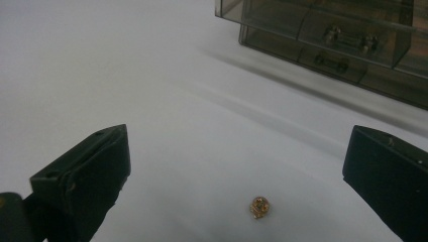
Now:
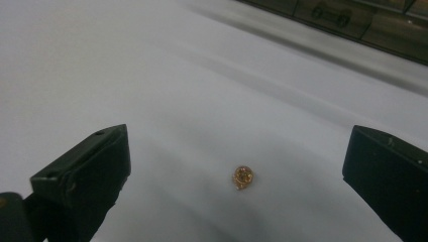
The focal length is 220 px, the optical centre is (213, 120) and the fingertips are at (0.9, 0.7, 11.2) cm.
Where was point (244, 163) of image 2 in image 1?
[261, 194]
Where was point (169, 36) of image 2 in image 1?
[187, 77]
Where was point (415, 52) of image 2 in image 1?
[408, 96]
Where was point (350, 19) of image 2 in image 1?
[348, 66]
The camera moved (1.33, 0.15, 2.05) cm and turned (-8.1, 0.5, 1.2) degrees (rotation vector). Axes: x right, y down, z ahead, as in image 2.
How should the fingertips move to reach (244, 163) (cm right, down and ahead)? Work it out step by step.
Match in image 1: (261, 194)
Lens distortion: small
With the camera's turn undone = (261, 194) rotated by (8.1, -0.5, -1.2) degrees = (258, 160)
Disparity in x = 258 − 244 = 14 px
Pixels from centre = 258 − 213 = 45 px
Depth = (focal length × move right − pixels from centre × move ahead) ÷ disparity = (220 × 1.33 − 45 × 2.05) ÷ 14 = (292.6 − 92.25) ÷ 14 = 200.35 ÷ 14 = 14.3 cm
Right of the camera = (x − centre x) × depth ÷ focal length = (244 − 213) × 14.3 ÷ 220 = 2.0 cm
Down from the camera = (y − centre y) × depth ÷ focal length = (163 − 120) × 14.3 ÷ 220 = 2.8 cm
Offset = (right, down, depth) − fingertips = (2.0, 2.8, 14.3) − (0.9, 0.7, 11.2) = (1.1, 2.1, 3.1) cm
Between the fingers? no
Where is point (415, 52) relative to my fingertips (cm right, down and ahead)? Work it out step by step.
Match in image 1: (408, 96)
Lens distortion: small
With the camera's turn undone = (408, 96) rotated by (8.1, -0.5, -1.2) degrees = (409, 60)
Disparity in y = 60 − 52 = 8 px, too small to triangulate
Depth by eye ≈ 20.3 cm
Right of the camera ≈ 18.8 cm
Down from the camera ≈ -6.3 cm
Offset = (right, down, depth) − fingertips = (18.8, -6.3, 20.3) − (0.9, 0.7, 11.2) = (17.9, -7.0, 9.1) cm
Between the fingers? no
